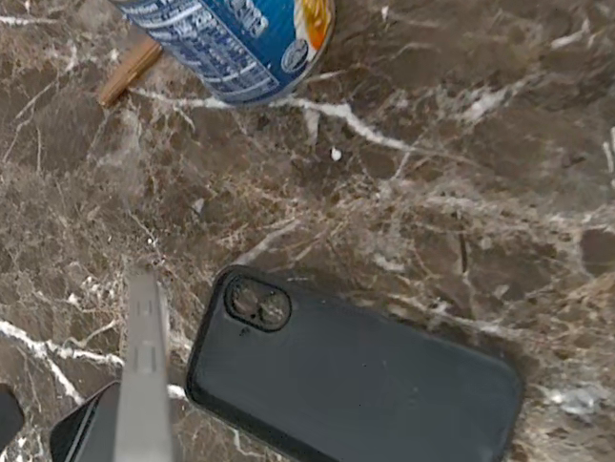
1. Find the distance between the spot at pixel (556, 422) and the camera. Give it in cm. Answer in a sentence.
The spot at pixel (556, 422) sits 27.3 centimeters from the camera.
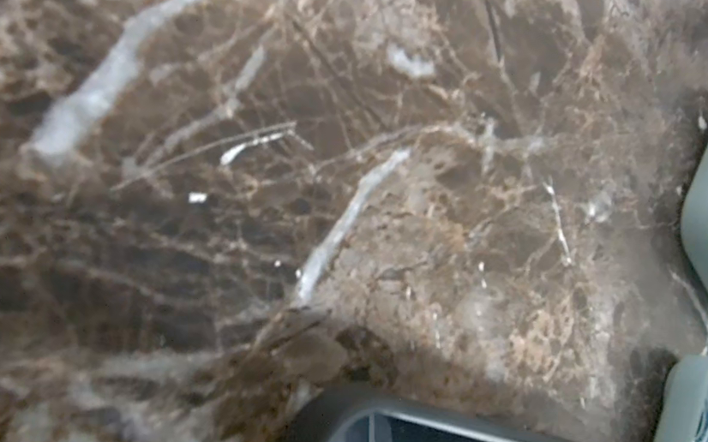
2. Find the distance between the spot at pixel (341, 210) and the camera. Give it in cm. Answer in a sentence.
The spot at pixel (341, 210) sits 11.9 centimeters from the camera.
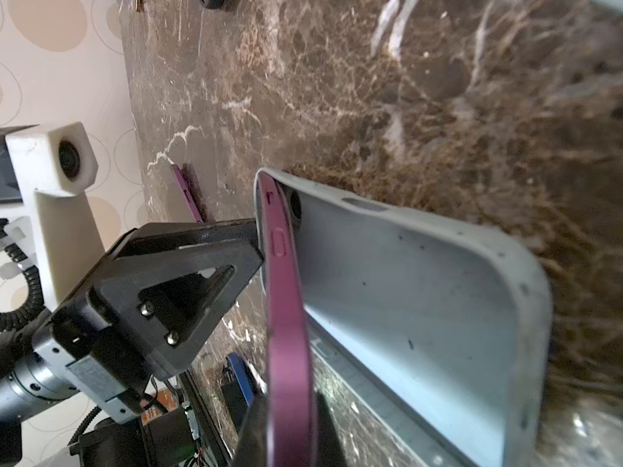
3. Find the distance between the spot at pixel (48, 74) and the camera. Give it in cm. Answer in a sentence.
The spot at pixel (48, 74) sits 52.7 centimeters from the camera.
